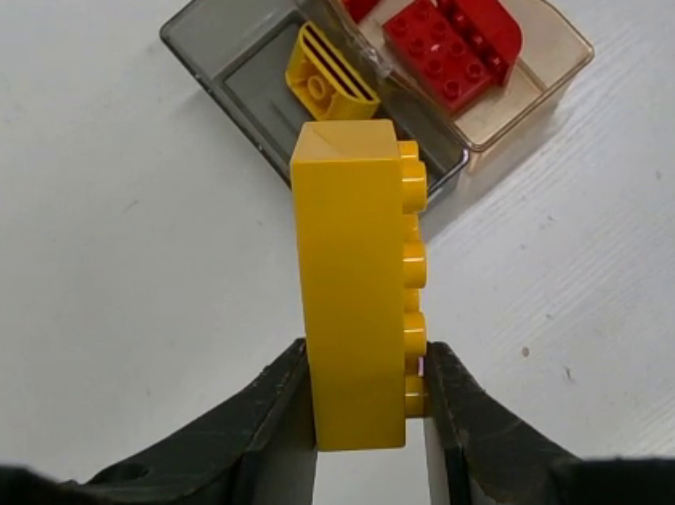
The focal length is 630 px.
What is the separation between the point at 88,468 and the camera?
0.38m

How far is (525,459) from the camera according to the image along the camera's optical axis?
75mm

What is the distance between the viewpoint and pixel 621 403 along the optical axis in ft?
1.11

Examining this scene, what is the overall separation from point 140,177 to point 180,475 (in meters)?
0.35

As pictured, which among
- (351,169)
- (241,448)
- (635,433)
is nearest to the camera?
(241,448)

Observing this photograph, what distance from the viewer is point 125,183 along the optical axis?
1.307 feet

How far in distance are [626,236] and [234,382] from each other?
0.24 m

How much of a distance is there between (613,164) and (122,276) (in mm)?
300

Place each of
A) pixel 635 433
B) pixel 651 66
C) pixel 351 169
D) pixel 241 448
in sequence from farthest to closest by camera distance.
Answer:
pixel 651 66 > pixel 635 433 > pixel 351 169 > pixel 241 448

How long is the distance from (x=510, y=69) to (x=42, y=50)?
291 millimetres

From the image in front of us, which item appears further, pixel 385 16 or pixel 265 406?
pixel 385 16

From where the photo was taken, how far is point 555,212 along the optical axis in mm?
358

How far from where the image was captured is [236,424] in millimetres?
94

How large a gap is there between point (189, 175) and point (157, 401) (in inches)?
5.39

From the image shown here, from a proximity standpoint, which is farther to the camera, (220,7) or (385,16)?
(385,16)

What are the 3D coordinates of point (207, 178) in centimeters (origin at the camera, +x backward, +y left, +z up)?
(-39.1, 7.8, 4.4)

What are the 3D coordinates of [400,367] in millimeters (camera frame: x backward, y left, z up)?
(-121, -12, -23)

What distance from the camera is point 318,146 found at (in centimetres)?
11.6

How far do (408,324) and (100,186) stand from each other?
326 mm

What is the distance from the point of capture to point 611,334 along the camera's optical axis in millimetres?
344

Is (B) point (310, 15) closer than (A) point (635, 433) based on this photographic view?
No

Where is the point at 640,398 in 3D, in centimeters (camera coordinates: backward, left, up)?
(-33.7, -17.2, -8.3)

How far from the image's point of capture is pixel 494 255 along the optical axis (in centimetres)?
36.0
